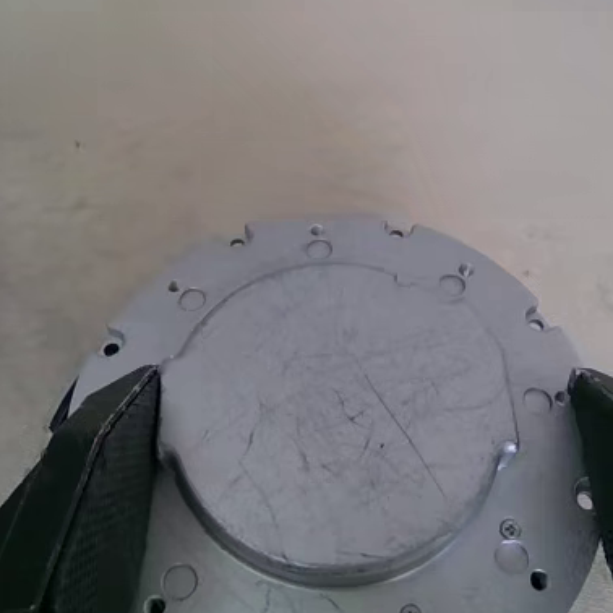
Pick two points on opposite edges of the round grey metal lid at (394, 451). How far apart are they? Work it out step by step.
Real span ≈ 6.0 cm
Endpoints: (163, 467), (576, 440)
Span in pixels = sqrt((576 - 163)^2 + (467 - 440)^2) = 414 px
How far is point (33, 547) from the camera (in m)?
0.06
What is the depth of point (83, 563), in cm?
6.6
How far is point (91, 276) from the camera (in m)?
0.15
